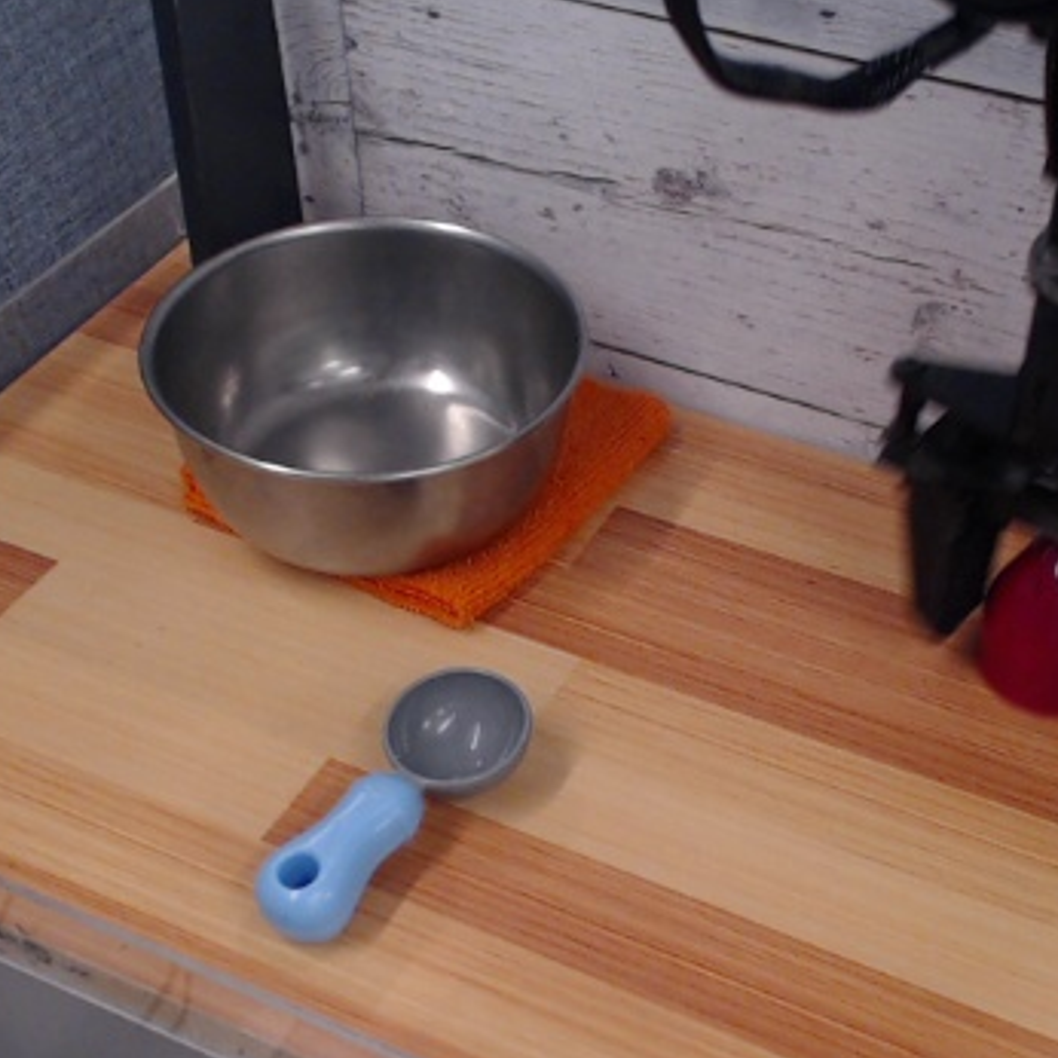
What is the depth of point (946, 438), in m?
0.451
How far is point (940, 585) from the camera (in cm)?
46.8
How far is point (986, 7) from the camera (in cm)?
30.0
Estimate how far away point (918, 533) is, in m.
0.462
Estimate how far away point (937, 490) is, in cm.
45.0
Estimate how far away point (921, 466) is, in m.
0.450
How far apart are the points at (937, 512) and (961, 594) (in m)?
0.034
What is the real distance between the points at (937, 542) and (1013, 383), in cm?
4.3
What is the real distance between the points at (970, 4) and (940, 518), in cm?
16.9
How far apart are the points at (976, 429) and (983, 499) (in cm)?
1.7
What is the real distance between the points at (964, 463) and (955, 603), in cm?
4.3
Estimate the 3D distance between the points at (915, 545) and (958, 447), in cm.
2.8
